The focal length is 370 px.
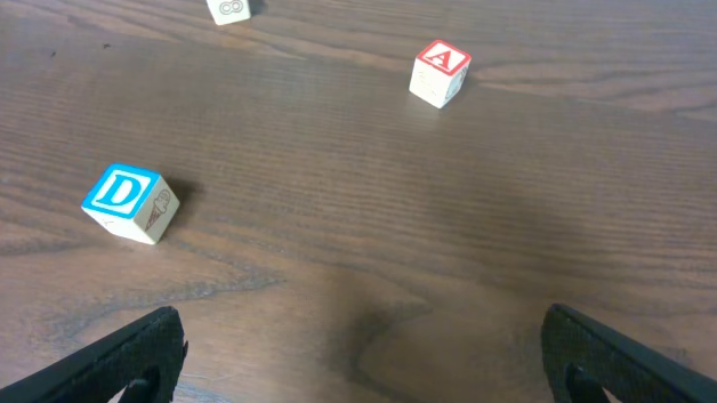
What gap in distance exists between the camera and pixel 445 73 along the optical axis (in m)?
0.252

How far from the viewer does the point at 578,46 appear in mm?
324

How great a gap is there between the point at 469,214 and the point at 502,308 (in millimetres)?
59

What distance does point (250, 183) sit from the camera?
234 mm

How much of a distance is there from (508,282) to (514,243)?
26 millimetres

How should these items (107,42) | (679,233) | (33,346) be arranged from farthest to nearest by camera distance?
(107,42)
(679,233)
(33,346)

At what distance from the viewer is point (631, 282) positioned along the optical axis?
0.213m

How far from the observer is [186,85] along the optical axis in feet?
0.902

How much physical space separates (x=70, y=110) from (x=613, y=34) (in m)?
0.452

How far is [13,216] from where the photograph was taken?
213 millimetres

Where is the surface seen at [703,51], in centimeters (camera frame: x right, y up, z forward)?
(30.6, 13.3, 32.8)

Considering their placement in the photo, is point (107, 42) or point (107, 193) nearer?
point (107, 193)

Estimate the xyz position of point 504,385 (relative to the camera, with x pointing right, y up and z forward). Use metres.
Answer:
(0.072, -0.091, 0.182)

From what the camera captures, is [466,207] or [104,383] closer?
[104,383]

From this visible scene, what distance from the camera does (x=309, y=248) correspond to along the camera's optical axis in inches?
8.41

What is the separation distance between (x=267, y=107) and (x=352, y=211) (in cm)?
10.4

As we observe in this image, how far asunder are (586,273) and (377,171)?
0.138 meters

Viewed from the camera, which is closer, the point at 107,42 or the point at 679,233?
the point at 679,233

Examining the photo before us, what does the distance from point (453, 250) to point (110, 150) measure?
0.230 metres

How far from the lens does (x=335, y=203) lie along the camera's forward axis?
0.230 meters

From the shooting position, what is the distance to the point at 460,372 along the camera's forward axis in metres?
0.184

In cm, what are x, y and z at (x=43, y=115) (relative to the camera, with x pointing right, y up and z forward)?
(-21.8, 5.9, 25.3)

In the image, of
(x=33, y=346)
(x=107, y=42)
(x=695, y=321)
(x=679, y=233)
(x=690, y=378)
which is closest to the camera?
(x=690, y=378)
